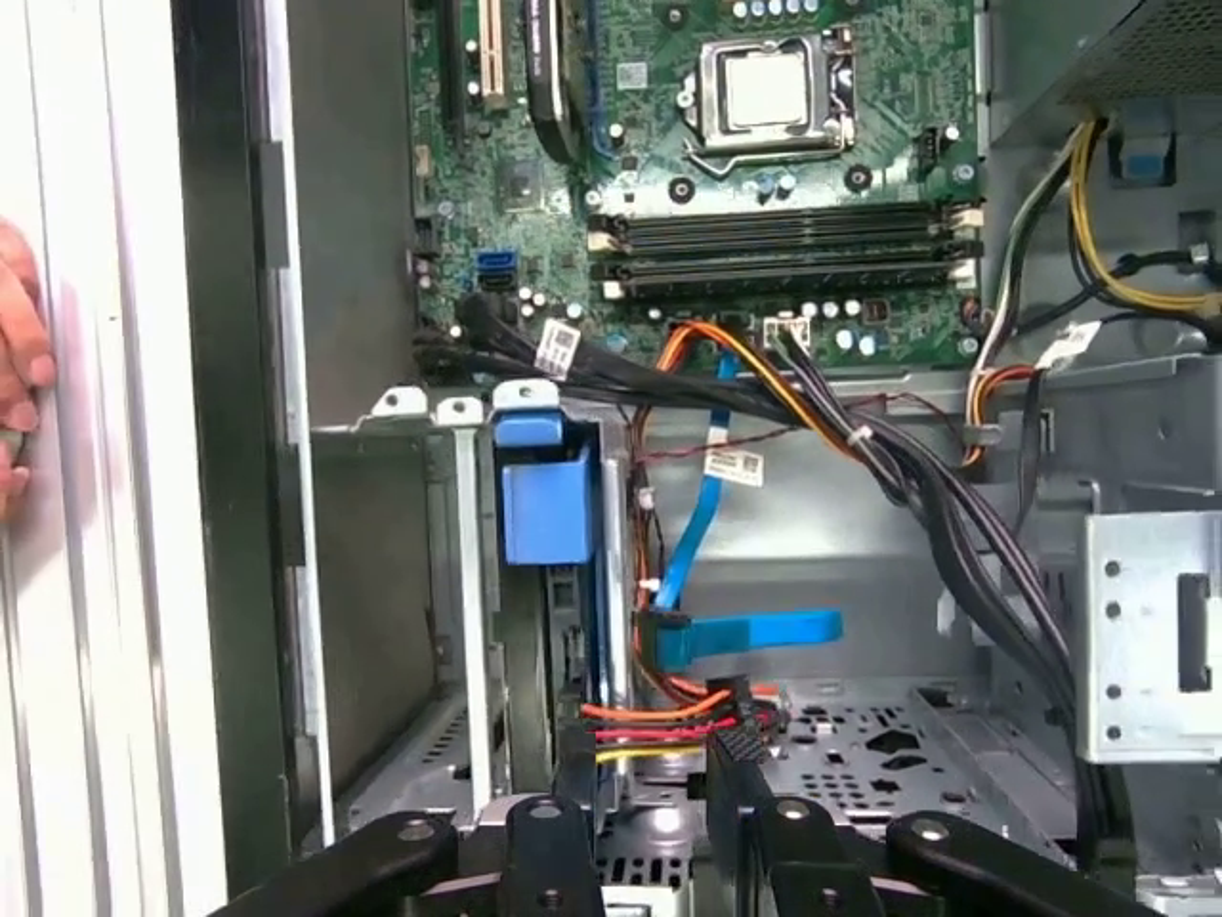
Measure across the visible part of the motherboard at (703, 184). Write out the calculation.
True span ≈ 24.6 cm
Opposite edges: (415, 184), (980, 184)
Span in the image = 980 − 415 = 565 px
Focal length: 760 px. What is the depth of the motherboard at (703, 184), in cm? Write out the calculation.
Depth = focal length × true span ÷ span in the image = 760 × 24.6 ÷ 565 = 33.1 cm
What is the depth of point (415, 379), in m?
0.331
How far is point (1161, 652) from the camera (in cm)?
18.1
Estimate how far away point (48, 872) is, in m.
0.393
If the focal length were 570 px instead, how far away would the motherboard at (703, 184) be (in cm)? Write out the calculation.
Depth = focal length × true span ÷ span in the image = 570 × 24.6 ÷ 565 = 24.8 cm
